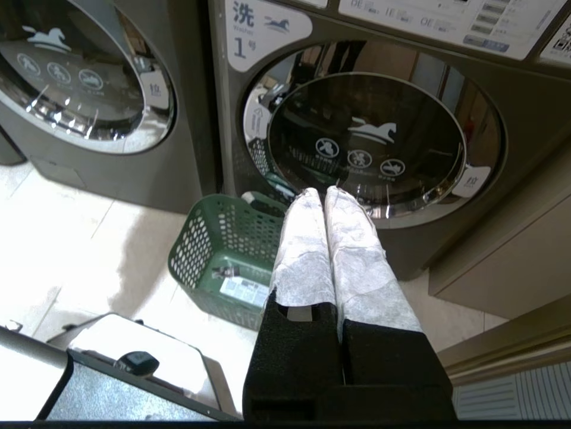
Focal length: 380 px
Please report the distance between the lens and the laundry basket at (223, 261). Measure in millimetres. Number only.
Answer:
1211
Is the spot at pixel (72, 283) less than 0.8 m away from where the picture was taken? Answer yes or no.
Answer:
no
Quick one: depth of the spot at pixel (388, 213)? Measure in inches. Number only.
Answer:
36.6
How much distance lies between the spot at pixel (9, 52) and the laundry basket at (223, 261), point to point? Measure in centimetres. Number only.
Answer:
74.5
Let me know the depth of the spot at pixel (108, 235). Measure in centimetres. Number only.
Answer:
125.8
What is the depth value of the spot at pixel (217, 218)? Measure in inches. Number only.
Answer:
42.5
